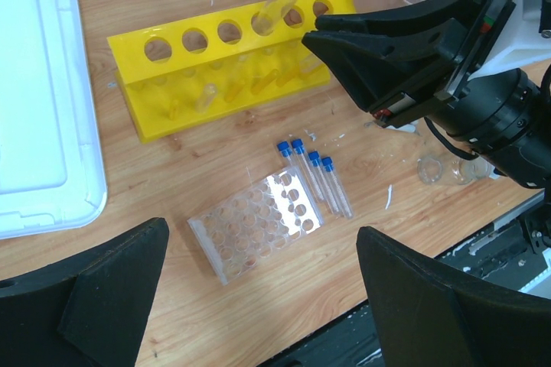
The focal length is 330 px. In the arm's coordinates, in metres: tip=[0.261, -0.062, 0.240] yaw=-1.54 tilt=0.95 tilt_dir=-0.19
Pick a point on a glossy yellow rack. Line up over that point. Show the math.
Glossy yellow rack: pixel (185, 69)
Where the gripper would land: (204, 210)
Error right in the image ≈ -0.028 m
Error up in the image ≈ 0.121 m
Image right, in the arm's axes = (cos(yaw), sin(yaw)) = (cos(-1.54), sin(-1.54)) = (0.031, -1.000)
Image up, in the arm's axes = (-sin(yaw), cos(yaw)) = (1.000, 0.031)
Move = error right · image right + error up · image up = -0.028 · (0.031, -1.000) + 0.121 · (1.000, 0.031) = (0.120, 0.032) m
Target = tip + move = (0.261, -0.062) + (0.120, 0.032) = (0.381, -0.030) m
Distance to move = √(0.120² + 0.032²) = 0.124 m
Lined up before moving (within 0.02 m)? 0.124 ≥ 0.02, so no
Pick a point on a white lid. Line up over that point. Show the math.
White lid: pixel (16, 135)
Where the gripper would land: (204, 210)
Error right in the image ≈ -0.182 m
Error up in the image ≈ 0.071 m
Image right, in the arm's axes = (cos(yaw), sin(yaw)) = (cos(-1.54), sin(-1.54)) = (0.031, -1.000)
Image up, in the arm's axes = (-sin(yaw), cos(yaw)) = (1.000, 0.031)
Move = error right · image right + error up · image up = -0.182 · (0.031, -1.000) + 0.071 · (1.000, 0.031) = (0.065, 0.184) m
Target = tip + move = (0.261, -0.062) + (0.065, 0.184) = (0.326, 0.122) m
Distance to move = √(0.065² + 0.184²) = 0.195 m
Lined up before moving (within 0.02 m)? 0.195 ≥ 0.02, so no
